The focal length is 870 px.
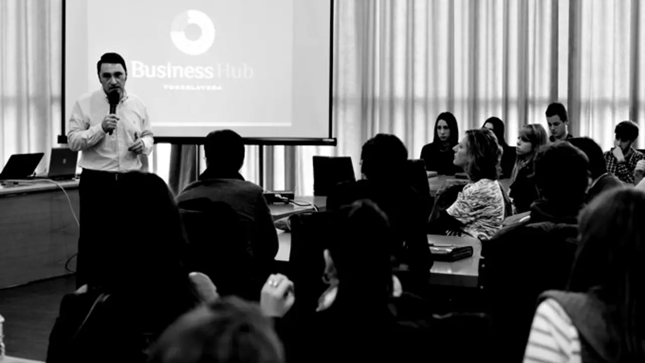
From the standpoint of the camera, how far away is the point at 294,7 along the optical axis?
7.04m

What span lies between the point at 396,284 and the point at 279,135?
15.7 ft

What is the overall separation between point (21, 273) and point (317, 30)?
2.93 meters

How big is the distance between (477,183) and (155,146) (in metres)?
5.03

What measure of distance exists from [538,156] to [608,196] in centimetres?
121

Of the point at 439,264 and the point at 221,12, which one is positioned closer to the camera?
the point at 439,264

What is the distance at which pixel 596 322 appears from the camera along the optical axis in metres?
1.72

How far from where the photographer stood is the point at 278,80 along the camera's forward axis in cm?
707

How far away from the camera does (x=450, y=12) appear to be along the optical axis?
8.34 metres

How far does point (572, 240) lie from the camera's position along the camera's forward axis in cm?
270

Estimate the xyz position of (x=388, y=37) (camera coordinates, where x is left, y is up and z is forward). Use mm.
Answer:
(-644, 1409, 8523)

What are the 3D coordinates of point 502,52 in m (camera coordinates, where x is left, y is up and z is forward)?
(-1.72, 1.23, 8.30)

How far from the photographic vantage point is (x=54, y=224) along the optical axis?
648 cm

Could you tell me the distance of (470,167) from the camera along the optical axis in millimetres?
4531

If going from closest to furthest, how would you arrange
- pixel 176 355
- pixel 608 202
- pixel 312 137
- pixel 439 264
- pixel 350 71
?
1. pixel 176 355
2. pixel 608 202
3. pixel 439 264
4. pixel 312 137
5. pixel 350 71

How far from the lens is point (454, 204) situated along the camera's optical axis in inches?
178

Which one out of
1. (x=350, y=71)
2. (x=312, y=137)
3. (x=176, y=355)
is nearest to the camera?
(x=176, y=355)

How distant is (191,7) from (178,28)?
0.21 m

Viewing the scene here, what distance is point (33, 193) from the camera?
20.6 feet

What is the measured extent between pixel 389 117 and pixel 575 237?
5985mm

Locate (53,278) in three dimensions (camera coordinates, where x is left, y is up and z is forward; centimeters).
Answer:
(201, -72, 650)

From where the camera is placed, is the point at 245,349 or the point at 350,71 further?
the point at 350,71

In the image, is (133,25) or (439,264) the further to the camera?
(133,25)
